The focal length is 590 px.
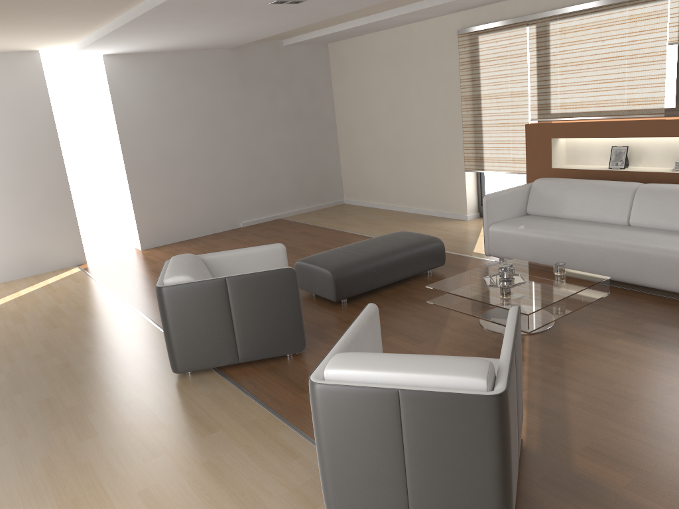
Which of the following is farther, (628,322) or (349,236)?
(349,236)

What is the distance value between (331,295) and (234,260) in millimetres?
909

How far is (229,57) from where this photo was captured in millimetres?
8205

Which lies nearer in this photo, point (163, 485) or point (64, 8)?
point (163, 485)

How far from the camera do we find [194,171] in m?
8.16

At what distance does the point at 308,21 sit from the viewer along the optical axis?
248 inches

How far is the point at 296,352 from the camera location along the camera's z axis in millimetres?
4011

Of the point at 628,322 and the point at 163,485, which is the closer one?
the point at 163,485

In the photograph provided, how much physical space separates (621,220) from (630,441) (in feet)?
9.27

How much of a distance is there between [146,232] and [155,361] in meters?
4.00

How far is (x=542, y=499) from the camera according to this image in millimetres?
2448

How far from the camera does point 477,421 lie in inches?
80.9

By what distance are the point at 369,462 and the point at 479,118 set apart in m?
5.55

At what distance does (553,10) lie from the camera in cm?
589

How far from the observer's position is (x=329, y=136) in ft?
30.7

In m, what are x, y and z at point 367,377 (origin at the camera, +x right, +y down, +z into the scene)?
(0.10, 0.46, 2.22)

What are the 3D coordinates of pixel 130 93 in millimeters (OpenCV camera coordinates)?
(-2664, -2063, 7513)

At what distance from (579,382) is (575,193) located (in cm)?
263

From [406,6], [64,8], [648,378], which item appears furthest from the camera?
[406,6]

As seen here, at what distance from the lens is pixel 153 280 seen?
637 cm

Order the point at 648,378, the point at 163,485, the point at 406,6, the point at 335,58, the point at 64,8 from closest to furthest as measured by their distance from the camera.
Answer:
1. the point at 163,485
2. the point at 648,378
3. the point at 64,8
4. the point at 406,6
5. the point at 335,58

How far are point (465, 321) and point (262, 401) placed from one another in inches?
65.8

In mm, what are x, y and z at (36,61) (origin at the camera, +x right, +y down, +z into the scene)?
(-3534, -2252, 6851)
